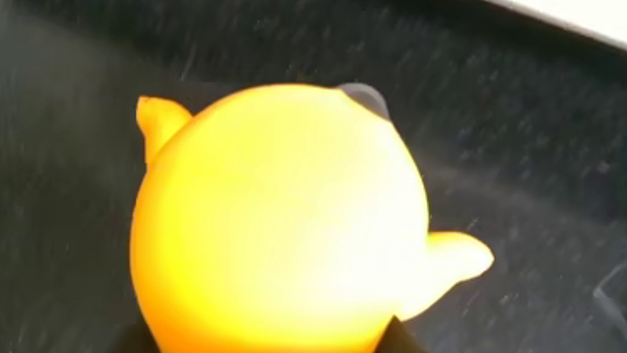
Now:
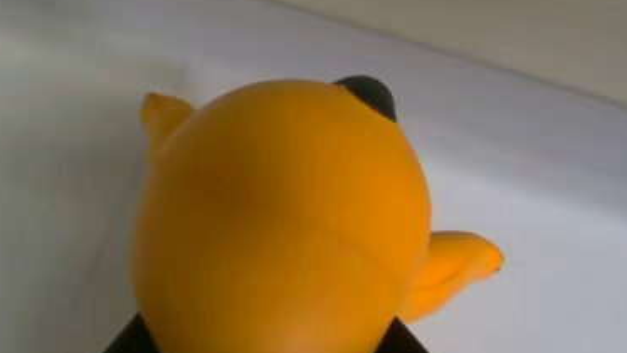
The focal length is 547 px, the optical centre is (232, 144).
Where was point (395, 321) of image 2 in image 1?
on the gripper
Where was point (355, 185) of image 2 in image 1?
moved
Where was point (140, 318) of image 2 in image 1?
on the gripper
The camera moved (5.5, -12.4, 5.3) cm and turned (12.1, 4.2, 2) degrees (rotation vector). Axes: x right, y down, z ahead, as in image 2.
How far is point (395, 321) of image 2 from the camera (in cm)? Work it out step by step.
In image 1: it moves with the camera, so can't triangulate
Depth ≈ 8.2 cm
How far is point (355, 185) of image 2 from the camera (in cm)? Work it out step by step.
In image 1: it moved, so can't triangulate
Depth ≈ 7.9 cm
